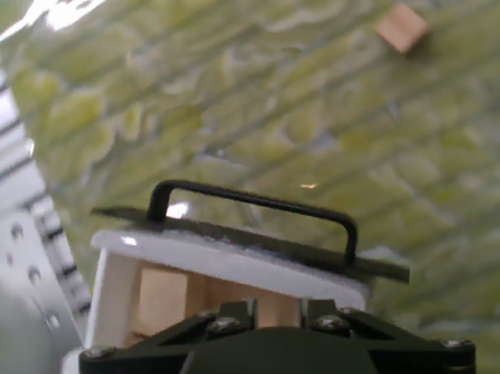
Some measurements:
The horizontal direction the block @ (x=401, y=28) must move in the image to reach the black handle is left.
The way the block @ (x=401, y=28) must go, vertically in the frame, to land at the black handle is down.
